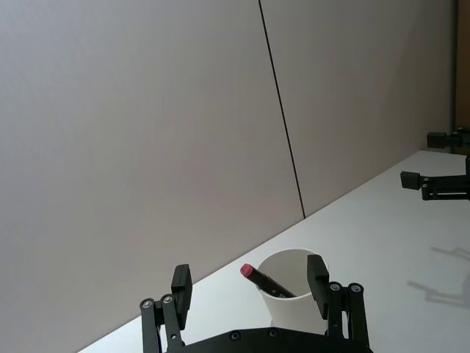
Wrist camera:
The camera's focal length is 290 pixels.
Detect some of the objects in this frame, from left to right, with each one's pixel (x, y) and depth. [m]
1. black marker: [264, 282]; 0.316 m
2. white cup: [288, 268]; 0.375 m

